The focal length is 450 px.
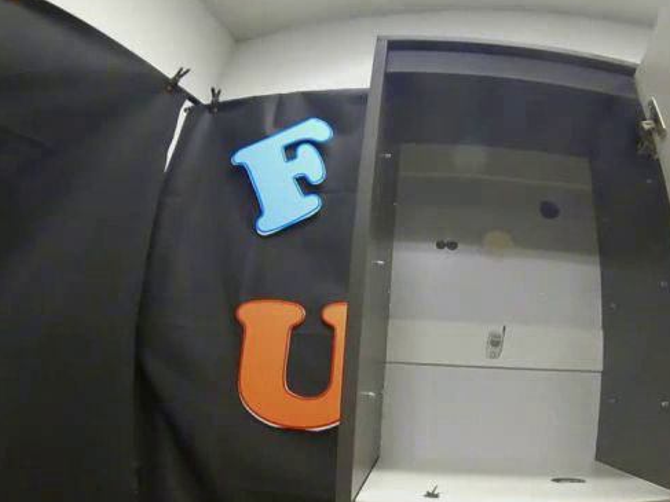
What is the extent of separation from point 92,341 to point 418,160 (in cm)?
73.9

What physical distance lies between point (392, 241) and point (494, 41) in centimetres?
36.4

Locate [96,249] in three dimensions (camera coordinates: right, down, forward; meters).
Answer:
(-0.502, -0.032, 0.844)

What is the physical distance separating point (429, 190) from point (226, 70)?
4.491ft

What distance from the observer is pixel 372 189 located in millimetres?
425

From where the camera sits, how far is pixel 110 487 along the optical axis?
0.73m

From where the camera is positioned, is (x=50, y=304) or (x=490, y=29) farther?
(x=490, y=29)

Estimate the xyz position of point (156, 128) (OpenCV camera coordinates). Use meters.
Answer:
(-0.436, -0.361, 0.991)

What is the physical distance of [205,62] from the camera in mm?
1571

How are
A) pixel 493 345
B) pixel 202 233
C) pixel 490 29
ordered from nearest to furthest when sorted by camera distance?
pixel 493 345 → pixel 202 233 → pixel 490 29

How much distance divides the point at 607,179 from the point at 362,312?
0.47 m

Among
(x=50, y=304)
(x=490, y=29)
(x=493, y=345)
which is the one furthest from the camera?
(x=490, y=29)

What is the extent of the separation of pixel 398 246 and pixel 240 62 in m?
1.43

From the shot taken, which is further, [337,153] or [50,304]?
[337,153]

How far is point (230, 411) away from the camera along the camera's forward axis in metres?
0.82

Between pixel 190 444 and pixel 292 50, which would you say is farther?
pixel 292 50

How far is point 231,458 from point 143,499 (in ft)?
0.93

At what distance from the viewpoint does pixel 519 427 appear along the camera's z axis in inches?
21.23

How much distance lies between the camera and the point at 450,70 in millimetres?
480

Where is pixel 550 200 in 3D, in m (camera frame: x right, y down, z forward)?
(0.338, -0.108, 0.647)

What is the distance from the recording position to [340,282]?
87.1cm

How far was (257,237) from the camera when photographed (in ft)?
3.13

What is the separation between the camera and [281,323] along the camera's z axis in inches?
34.01
